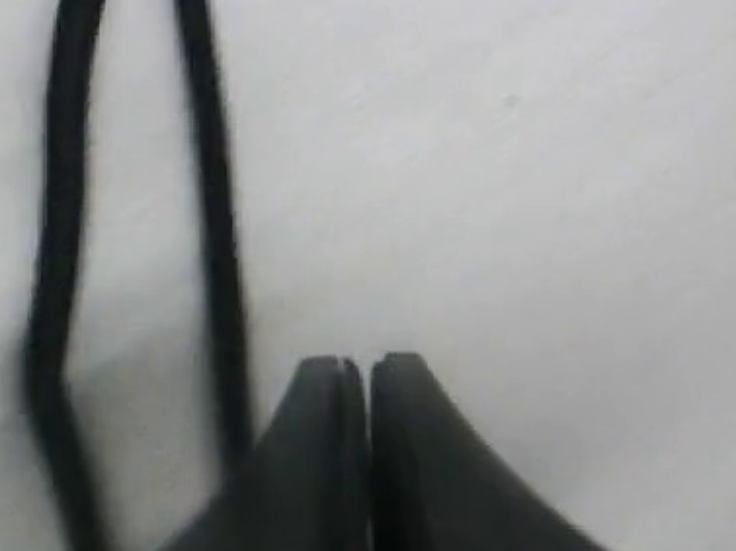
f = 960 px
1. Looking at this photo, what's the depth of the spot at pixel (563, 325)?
21.3 cm
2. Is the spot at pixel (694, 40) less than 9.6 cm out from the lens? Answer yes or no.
No
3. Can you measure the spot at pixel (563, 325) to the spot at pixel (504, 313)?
1.4 cm
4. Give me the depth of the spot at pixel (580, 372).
21.5 cm
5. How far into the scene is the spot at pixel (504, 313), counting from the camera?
20.9 cm
